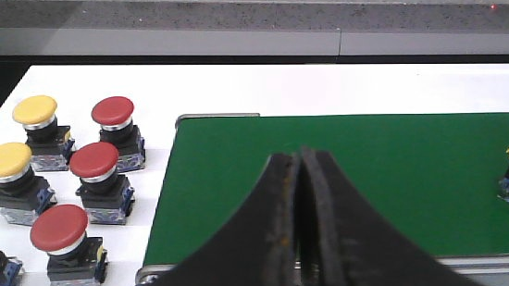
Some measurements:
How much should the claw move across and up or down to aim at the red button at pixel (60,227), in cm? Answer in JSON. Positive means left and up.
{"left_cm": 16.7, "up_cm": -14.4}
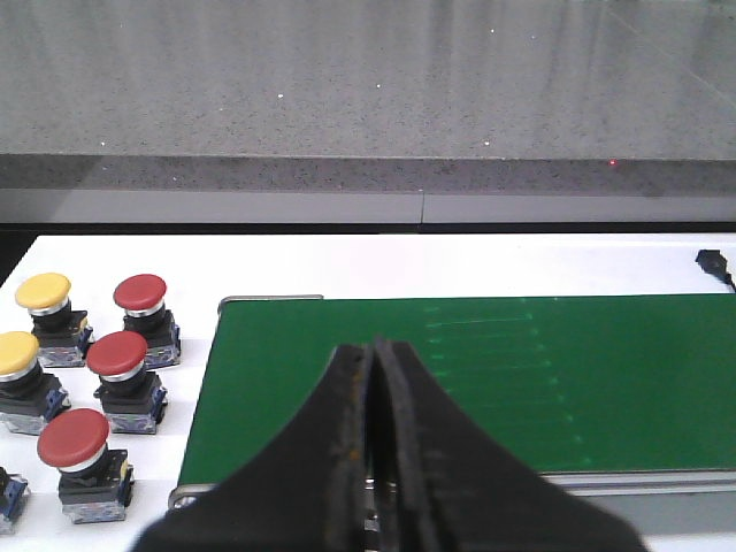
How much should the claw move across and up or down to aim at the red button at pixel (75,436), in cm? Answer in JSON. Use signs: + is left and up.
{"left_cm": 16.7, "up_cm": -14.4}
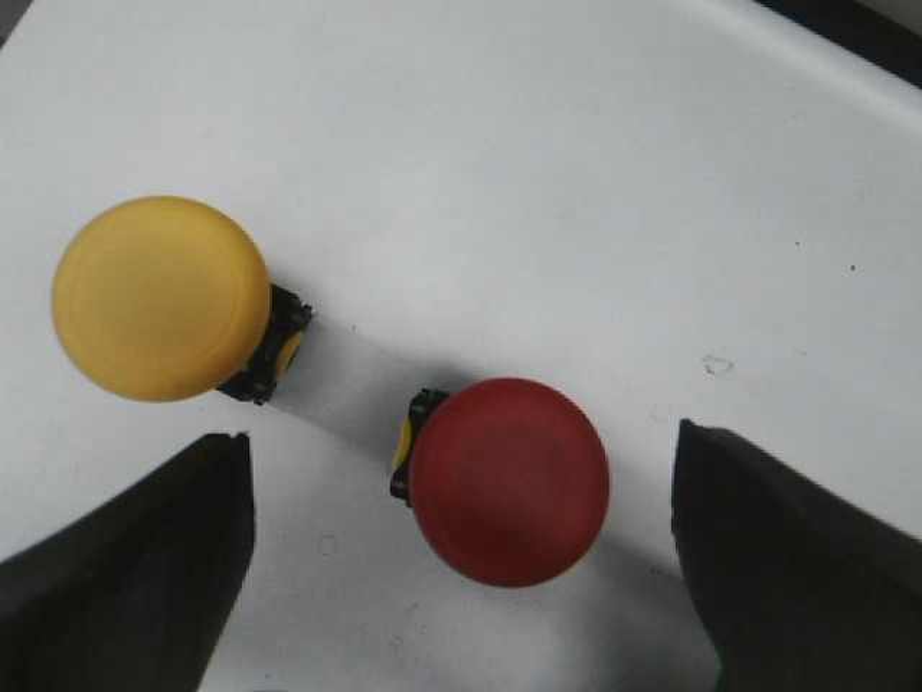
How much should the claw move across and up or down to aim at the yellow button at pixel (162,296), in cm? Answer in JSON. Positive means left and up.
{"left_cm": 5.4, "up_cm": 2.9}
